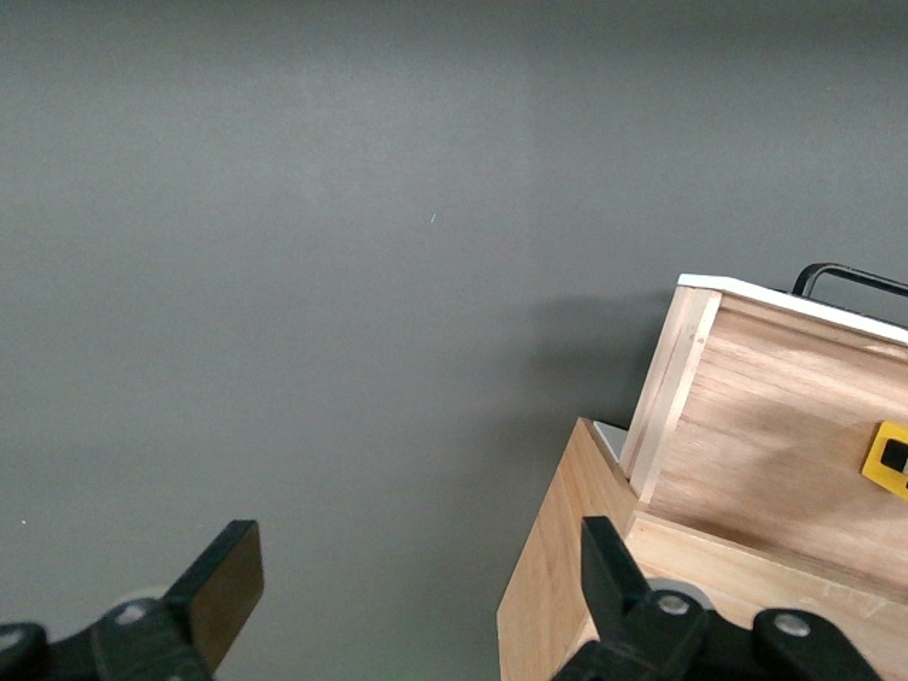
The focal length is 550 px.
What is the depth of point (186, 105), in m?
0.525
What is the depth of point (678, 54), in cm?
50.5
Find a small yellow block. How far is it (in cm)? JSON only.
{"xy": [887, 460], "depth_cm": 44.4}
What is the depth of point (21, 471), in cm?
61.6
